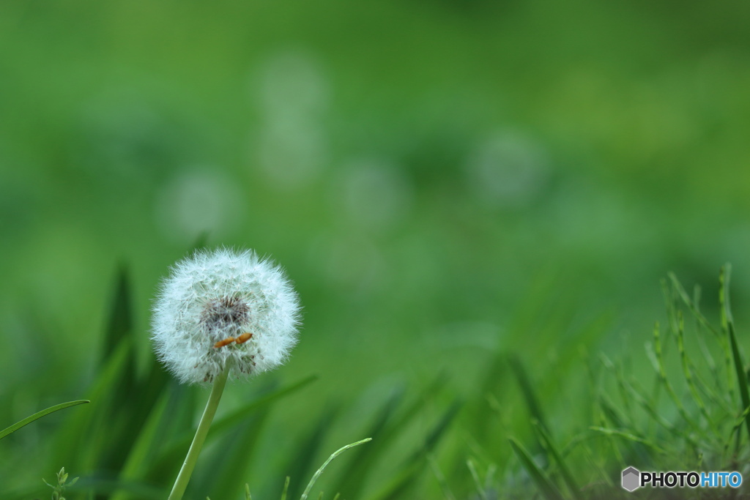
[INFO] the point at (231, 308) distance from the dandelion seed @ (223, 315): 0.3 cm
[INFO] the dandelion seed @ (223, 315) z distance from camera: 29.0 cm
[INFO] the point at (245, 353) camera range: 28.1 cm
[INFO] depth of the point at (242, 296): 29.3 cm
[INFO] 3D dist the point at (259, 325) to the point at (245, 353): 1.2 cm
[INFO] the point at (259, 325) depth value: 29.0 cm
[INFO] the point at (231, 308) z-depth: 29.1 cm
